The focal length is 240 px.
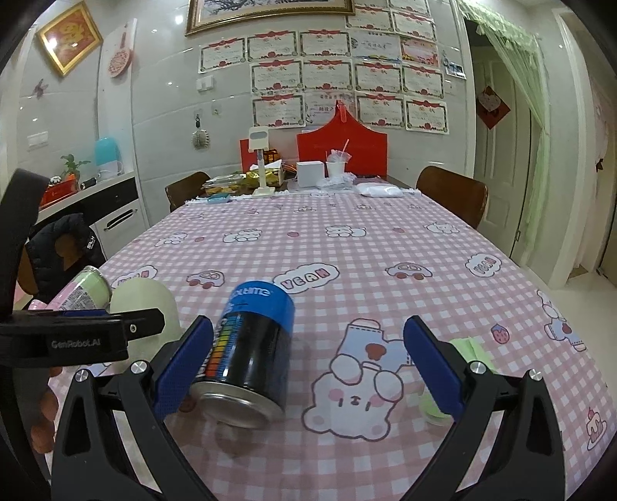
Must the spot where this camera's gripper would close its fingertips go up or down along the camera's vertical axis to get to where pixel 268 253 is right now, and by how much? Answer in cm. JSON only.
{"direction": "up", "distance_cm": 3.4}

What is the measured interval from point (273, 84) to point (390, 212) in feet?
3.228

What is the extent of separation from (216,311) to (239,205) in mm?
471

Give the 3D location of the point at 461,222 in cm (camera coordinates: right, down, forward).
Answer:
(37.5, -7.2, 49.0)

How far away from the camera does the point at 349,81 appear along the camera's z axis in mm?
1003

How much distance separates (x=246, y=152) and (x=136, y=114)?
2.916 ft

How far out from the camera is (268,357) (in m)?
0.145

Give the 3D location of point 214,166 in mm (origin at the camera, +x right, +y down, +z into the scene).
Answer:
(-524, -482, 1221)

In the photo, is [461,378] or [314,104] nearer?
[461,378]

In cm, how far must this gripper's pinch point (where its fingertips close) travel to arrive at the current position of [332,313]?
13.8

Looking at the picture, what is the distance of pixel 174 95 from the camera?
1.008 metres

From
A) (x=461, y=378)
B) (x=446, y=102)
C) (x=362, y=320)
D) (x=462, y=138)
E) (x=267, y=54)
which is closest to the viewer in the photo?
(x=461, y=378)

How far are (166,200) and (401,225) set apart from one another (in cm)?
140.9

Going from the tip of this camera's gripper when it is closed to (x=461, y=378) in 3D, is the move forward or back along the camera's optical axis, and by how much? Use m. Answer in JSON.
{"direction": "back", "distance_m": 0.068}

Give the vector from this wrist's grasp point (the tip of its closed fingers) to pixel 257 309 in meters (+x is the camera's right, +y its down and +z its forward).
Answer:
(-0.040, 0.008, 0.047)

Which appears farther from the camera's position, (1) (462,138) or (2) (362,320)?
(1) (462,138)

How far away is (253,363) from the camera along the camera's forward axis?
5.25 inches

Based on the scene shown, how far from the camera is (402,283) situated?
302 mm

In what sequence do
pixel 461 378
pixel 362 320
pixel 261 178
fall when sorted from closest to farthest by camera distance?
pixel 461 378, pixel 362 320, pixel 261 178

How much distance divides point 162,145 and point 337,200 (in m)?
1.190

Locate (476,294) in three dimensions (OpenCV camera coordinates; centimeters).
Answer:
(22.9, 5.8, 26.0)

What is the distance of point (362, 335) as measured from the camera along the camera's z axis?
22.8 cm

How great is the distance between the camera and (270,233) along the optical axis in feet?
1.548

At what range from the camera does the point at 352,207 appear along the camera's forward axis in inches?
23.72

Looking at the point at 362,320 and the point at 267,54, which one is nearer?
the point at 362,320

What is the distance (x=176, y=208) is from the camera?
0.751 metres

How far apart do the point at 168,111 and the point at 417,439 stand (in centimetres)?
161.4
